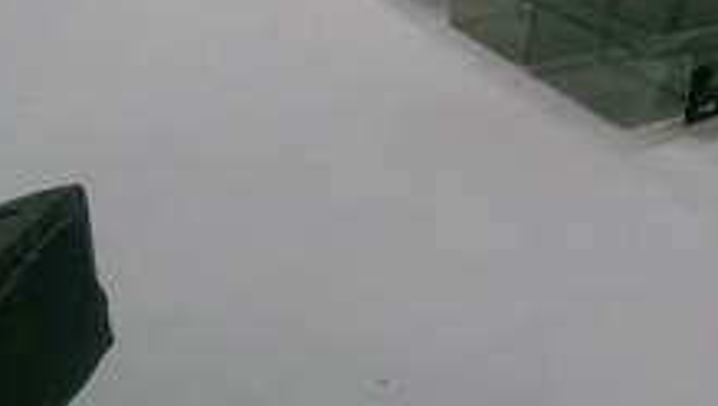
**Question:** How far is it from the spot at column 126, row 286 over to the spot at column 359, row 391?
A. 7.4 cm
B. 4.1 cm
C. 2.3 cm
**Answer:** A.

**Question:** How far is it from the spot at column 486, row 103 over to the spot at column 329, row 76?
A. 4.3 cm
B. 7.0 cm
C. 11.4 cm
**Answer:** B.

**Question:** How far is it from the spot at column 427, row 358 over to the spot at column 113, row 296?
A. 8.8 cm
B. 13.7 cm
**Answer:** A.

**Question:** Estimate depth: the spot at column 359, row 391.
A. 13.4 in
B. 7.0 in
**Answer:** B.

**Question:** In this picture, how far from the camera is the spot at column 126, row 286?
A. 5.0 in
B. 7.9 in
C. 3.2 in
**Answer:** B.

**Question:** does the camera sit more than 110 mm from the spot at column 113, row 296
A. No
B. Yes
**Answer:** B.

